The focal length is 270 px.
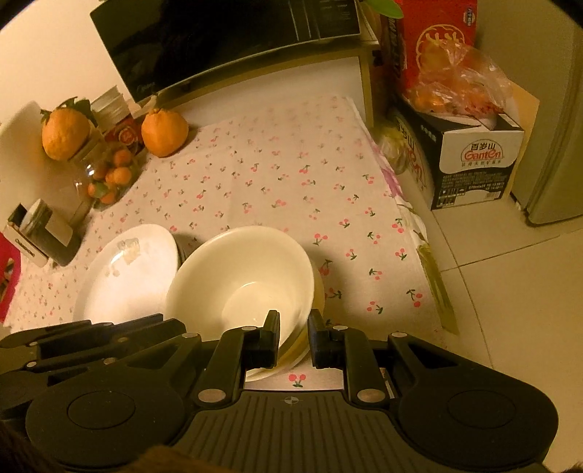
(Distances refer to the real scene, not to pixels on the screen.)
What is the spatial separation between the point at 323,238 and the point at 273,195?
0.097 m

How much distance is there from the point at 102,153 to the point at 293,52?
0.414 m

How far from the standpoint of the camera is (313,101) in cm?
46.2

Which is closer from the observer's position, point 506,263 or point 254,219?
point 254,219

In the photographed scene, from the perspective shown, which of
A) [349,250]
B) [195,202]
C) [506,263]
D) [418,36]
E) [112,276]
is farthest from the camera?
[506,263]

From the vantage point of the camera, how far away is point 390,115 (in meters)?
0.702

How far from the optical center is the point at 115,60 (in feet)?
1.075

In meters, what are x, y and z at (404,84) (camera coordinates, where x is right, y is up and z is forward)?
(0.287, 0.426, 0.555)

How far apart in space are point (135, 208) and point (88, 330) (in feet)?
1.026

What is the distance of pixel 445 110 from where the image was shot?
47.3 centimetres

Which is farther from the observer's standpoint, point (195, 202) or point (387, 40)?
point (387, 40)

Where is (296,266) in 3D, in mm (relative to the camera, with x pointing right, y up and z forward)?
(3, -10, 171)

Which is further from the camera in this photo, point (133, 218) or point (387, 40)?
point (387, 40)

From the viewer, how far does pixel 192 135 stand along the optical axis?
1.643 feet

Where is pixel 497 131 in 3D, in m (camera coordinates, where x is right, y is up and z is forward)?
(0.455, 0.264, 0.430)

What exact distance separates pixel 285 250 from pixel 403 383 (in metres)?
0.121

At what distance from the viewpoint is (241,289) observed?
0.202 meters

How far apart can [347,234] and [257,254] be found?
0.384 ft

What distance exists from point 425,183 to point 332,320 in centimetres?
55.2

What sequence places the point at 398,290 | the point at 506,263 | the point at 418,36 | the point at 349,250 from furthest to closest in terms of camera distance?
the point at 506,263, the point at 418,36, the point at 349,250, the point at 398,290

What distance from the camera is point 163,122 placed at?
422mm

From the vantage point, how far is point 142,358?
0.228 feet

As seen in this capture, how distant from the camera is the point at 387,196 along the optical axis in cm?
28.4
